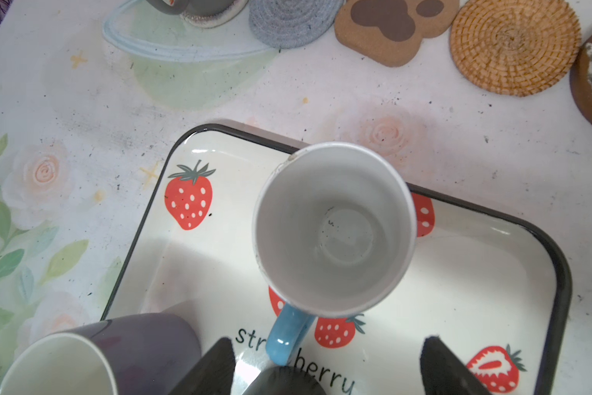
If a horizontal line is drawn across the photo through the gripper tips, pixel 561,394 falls below it.
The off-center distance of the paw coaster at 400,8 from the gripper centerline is 8cm right.
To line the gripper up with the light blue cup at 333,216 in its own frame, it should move 1cm right and 3cm down.
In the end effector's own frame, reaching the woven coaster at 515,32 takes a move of 18cm right, 11cm up and 21cm forward.
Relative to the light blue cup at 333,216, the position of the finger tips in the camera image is lower.
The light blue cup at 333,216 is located 15cm from the end effector's fingertips.
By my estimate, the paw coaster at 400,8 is 26cm from the camera.
